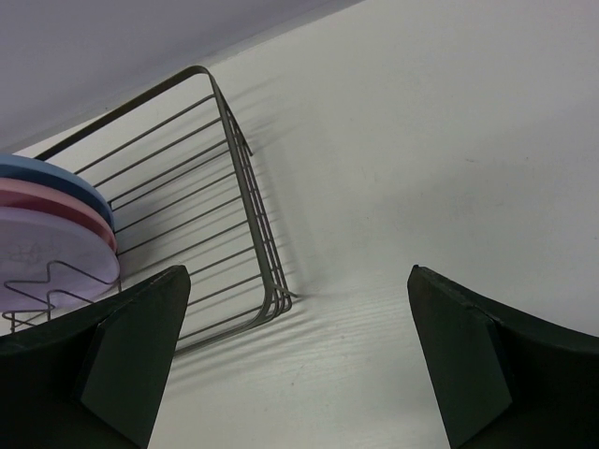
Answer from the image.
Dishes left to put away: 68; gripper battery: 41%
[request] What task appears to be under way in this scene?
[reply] Loading or unloading a dish rack
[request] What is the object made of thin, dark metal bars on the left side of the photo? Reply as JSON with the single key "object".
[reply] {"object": "wire dish rack"}
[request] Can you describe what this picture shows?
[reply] A gripper's two dark fingers are held over a pale surface, with a wire rack holding blue, pink and purple plates on the left.
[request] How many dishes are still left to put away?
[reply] There are 68 dishes left to put away.
[request] Looking at the image, is the purple plate @ (x=56, y=248) situated on the gripper's left or right?
[reply] left
